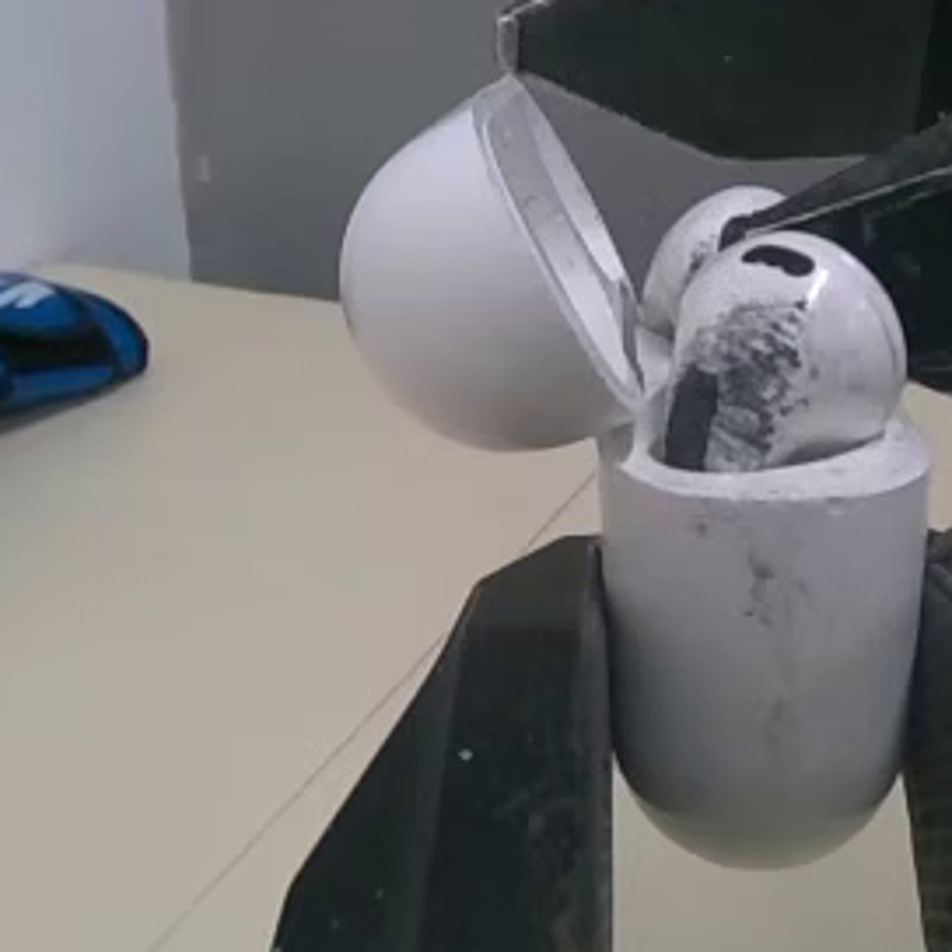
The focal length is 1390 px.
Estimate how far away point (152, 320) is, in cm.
74.8
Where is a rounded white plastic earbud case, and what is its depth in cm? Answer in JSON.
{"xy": [761, 586], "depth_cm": 7.8}
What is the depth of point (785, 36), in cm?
14.2
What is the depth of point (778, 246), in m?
0.081
